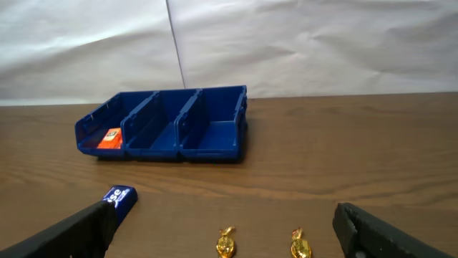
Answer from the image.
the gold candy at column 225, row 244 offset from the fingertips along pointing direction: 10 cm
sideways and up-down fingertip shift to the gold candy at column 225, row 244: left by 1 cm, down by 16 cm
